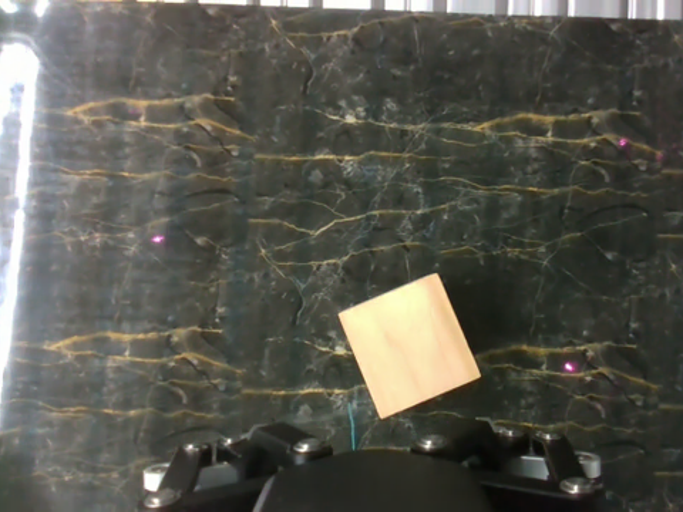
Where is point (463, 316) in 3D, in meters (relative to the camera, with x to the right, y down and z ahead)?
(0.075, 0.037, 0.391)

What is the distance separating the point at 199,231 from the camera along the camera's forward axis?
1.321ft

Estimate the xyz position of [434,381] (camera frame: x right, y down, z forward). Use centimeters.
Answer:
(4.9, 6.6, 33.5)

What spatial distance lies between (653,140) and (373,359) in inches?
8.80

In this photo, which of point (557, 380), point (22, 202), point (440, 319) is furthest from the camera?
point (22, 202)

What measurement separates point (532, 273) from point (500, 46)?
144 millimetres

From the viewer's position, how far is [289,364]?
0.395 metres

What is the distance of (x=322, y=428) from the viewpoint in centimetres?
39.2

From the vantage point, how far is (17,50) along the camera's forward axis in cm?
41.6

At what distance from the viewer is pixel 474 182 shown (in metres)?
0.395

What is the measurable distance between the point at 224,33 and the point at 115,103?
0.080 metres

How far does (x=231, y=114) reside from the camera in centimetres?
40.6

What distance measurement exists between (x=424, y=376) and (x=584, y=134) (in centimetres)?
18.4

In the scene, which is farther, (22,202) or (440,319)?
(22,202)

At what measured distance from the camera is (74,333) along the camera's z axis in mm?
404

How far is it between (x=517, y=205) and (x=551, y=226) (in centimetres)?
2.5

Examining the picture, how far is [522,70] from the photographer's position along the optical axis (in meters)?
0.396

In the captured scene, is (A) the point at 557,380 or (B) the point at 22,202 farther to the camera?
(B) the point at 22,202

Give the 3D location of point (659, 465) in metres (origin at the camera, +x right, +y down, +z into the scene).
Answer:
(0.191, 0.126, 0.379)

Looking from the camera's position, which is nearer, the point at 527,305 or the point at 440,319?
the point at 440,319

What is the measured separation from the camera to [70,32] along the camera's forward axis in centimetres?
41.5

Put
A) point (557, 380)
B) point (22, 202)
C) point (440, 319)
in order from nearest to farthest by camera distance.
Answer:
point (440, 319) < point (557, 380) < point (22, 202)

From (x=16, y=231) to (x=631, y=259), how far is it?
378 millimetres
